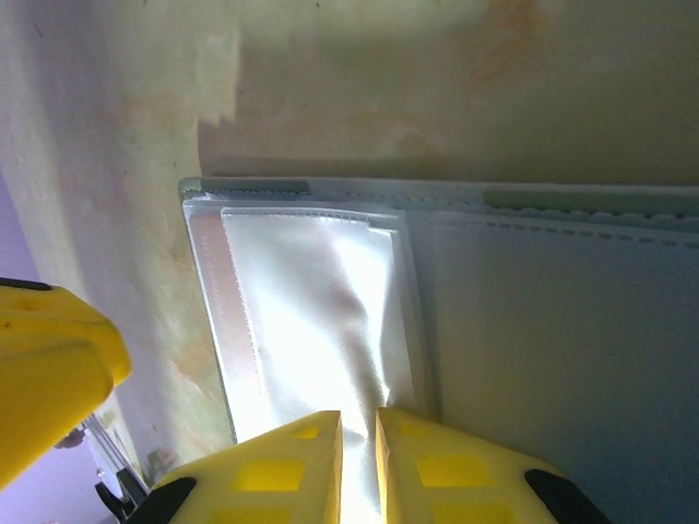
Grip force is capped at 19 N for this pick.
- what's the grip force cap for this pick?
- 19 N
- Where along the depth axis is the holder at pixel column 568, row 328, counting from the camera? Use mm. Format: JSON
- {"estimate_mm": 60}
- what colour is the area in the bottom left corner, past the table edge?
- pale purple
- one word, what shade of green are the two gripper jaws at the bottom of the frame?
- Yellow
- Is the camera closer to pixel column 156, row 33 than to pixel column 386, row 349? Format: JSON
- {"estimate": false}
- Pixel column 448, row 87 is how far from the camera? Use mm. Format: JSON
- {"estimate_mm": 66}
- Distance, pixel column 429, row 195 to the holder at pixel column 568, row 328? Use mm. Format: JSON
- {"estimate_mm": 30}
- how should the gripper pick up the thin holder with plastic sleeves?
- gently, by one edge
